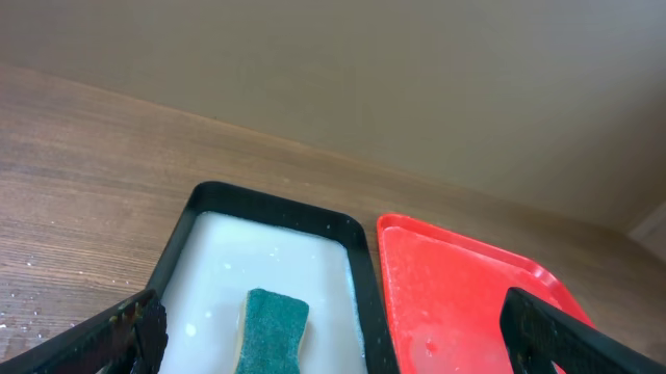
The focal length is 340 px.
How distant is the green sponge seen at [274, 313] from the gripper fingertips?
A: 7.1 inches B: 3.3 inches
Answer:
A
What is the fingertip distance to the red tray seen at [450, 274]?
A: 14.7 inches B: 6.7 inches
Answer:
A
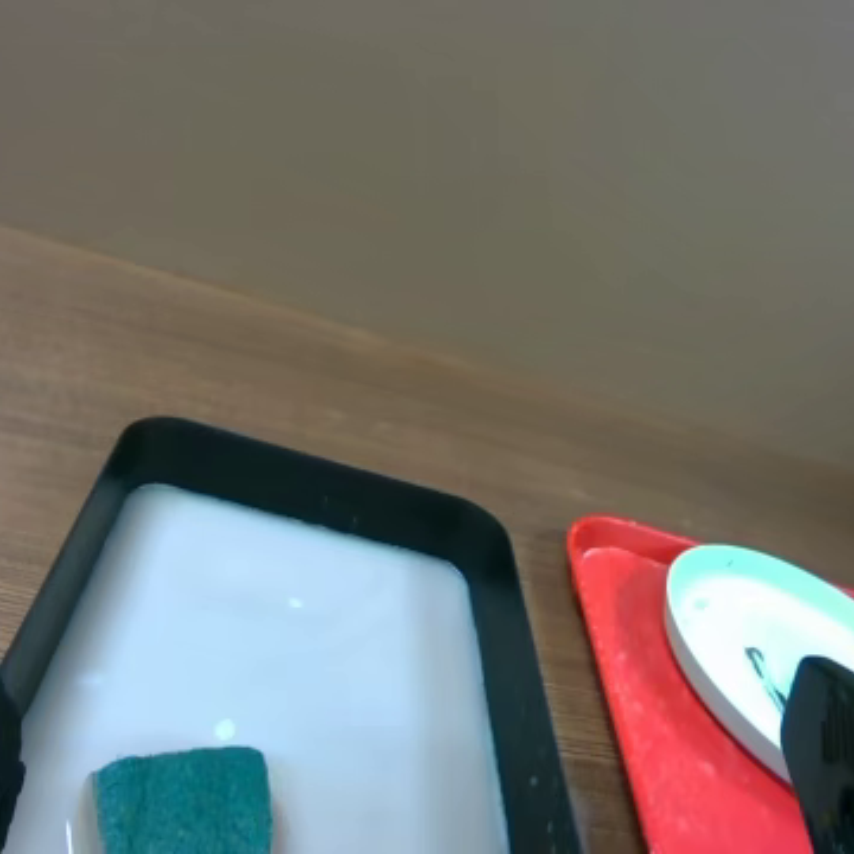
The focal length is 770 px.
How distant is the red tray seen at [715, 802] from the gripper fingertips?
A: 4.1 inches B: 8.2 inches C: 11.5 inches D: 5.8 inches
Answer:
C
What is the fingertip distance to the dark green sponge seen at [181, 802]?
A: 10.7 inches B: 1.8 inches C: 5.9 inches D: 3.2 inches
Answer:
C
